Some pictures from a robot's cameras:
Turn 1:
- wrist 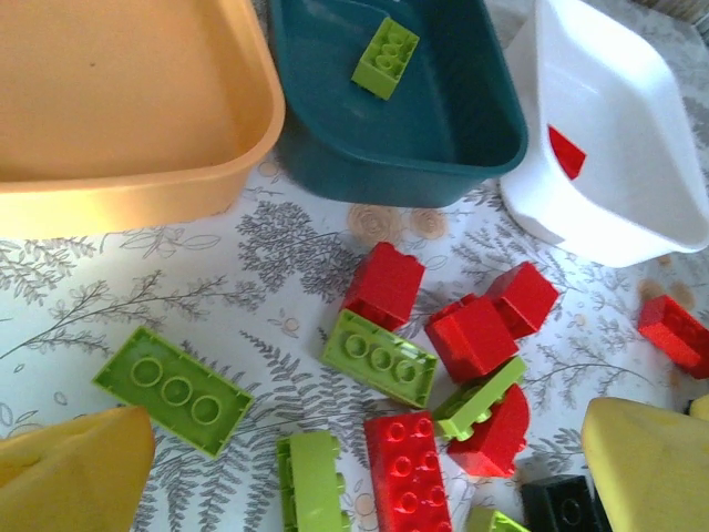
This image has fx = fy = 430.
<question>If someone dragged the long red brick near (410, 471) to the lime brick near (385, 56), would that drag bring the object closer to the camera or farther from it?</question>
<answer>farther</answer>
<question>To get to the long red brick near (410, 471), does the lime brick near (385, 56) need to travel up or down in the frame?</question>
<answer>down</answer>
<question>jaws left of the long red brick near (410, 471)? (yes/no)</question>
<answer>yes</answer>
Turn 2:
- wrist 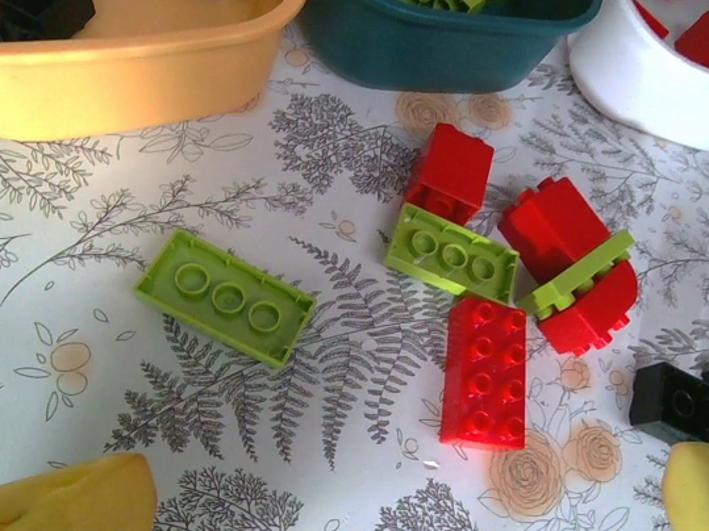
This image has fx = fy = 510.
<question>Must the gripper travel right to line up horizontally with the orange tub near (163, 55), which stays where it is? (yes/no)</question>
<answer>no</answer>
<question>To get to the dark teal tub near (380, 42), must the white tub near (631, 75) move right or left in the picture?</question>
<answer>left</answer>
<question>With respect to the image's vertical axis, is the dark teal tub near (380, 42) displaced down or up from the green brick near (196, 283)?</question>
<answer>up</answer>
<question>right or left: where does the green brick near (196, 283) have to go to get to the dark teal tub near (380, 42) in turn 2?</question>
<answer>right</answer>
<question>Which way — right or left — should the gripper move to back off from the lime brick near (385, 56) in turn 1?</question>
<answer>left</answer>
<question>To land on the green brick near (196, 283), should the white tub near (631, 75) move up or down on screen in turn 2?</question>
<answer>down</answer>
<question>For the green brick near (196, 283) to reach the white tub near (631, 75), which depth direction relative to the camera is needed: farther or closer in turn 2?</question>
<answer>farther</answer>
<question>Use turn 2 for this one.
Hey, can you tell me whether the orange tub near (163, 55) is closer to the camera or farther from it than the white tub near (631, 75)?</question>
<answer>closer</answer>
